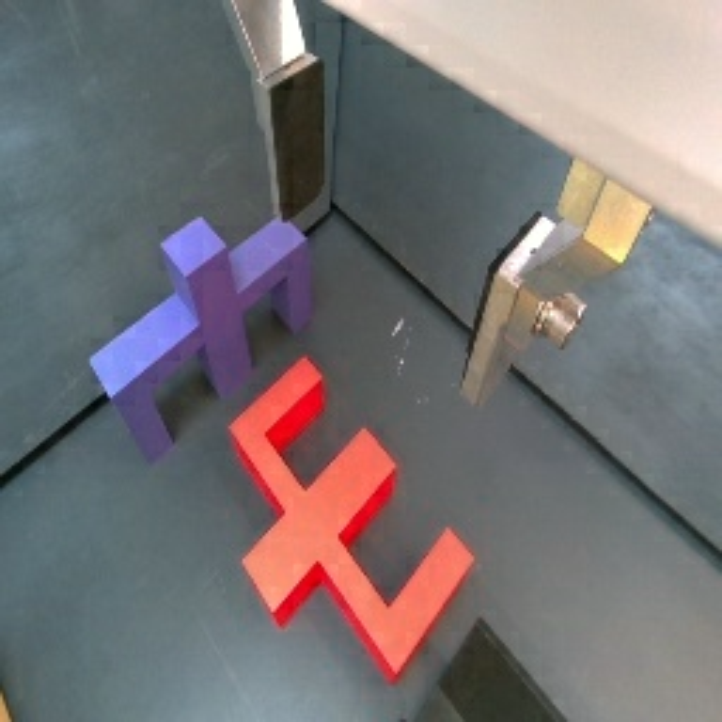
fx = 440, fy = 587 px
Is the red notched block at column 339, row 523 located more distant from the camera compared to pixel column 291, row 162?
yes

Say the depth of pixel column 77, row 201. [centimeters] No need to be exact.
~32 cm

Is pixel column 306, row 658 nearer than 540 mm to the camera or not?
yes

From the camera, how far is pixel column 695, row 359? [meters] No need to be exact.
~0.29 m

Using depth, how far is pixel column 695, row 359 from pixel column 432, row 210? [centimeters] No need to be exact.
~21 cm

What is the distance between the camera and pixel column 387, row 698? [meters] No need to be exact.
~0.25 m

